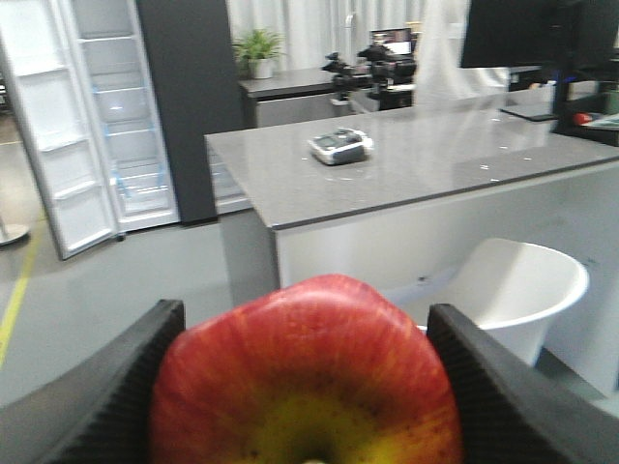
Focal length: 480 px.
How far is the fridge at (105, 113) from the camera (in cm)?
258.4
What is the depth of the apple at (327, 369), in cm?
9.8
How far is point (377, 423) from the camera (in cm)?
9.4
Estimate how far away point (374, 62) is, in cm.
243.1
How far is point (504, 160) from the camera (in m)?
1.255
